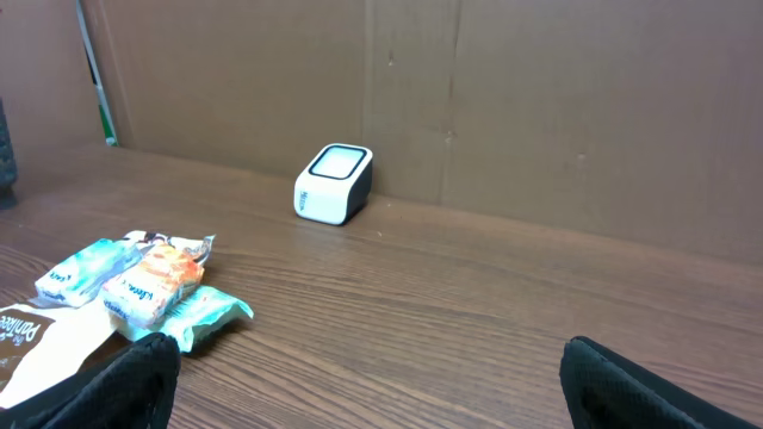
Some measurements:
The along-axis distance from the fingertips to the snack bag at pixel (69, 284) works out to 20.7 cm.
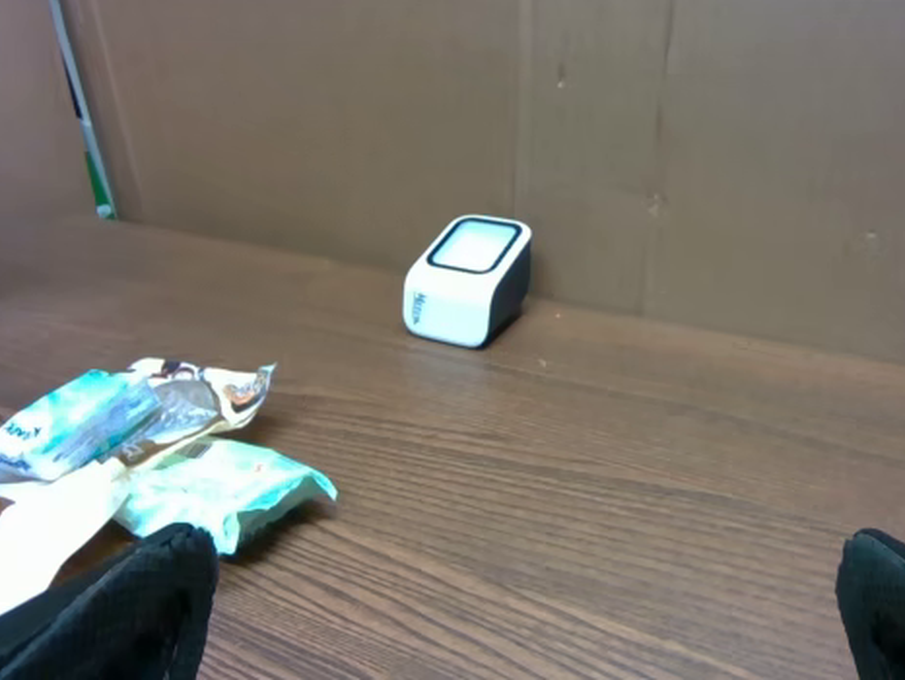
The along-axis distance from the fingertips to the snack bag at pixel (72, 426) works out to 22.0 cm.
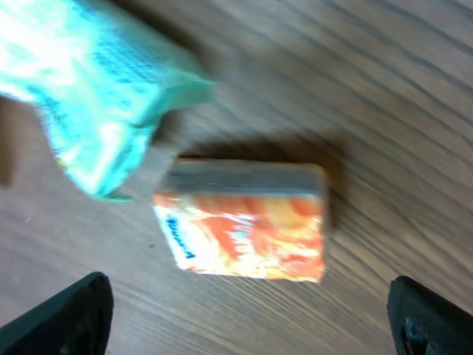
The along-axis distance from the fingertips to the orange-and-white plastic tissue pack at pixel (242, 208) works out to 4.5 cm.
